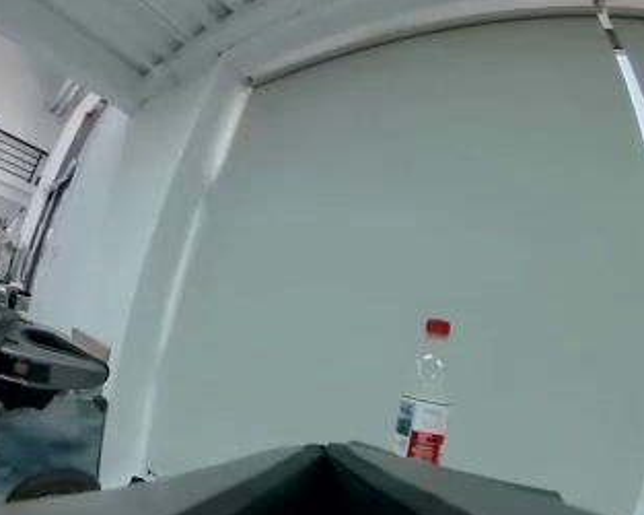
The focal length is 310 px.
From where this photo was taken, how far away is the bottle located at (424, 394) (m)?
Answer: Roughly 0.344 m
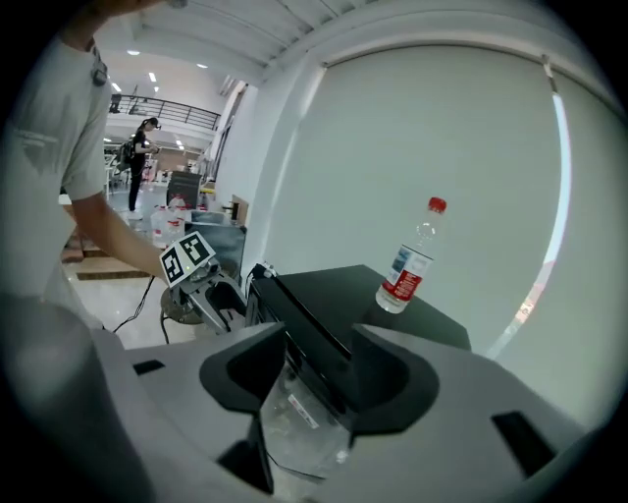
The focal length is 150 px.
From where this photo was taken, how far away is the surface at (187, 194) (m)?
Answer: Roughly 1.738 m
